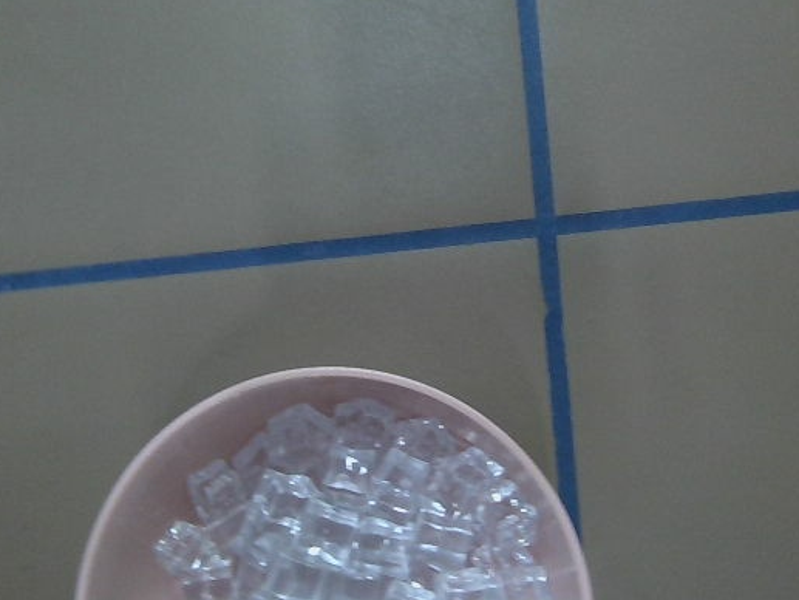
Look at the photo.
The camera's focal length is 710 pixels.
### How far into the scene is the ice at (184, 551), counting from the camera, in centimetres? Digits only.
32.6

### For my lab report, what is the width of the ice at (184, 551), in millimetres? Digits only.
28

